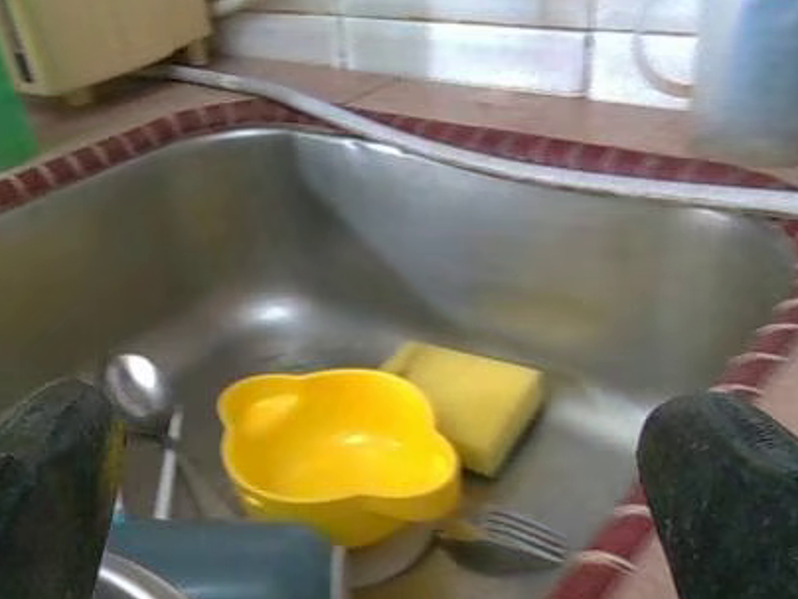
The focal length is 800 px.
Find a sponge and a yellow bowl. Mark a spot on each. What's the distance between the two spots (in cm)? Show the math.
Sponge: pixel (471, 400), depth ≈ 44.3 cm
Yellow bowl: pixel (336, 441), depth ≈ 41.8 cm
Gap in the image plane ≈ 7.8 cm
Depth gap = 44.3 − 41.8 = 2.5 cm
Straight-line distance = √(gap in the image plane² + depth gap²) = √(7.8² + 2.5²) = 8.2 cm
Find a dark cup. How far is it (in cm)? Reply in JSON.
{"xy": [243, 586], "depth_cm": 29.6}
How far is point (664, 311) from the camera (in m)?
0.363
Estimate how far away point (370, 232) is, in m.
0.487
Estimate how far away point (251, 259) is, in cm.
55.1
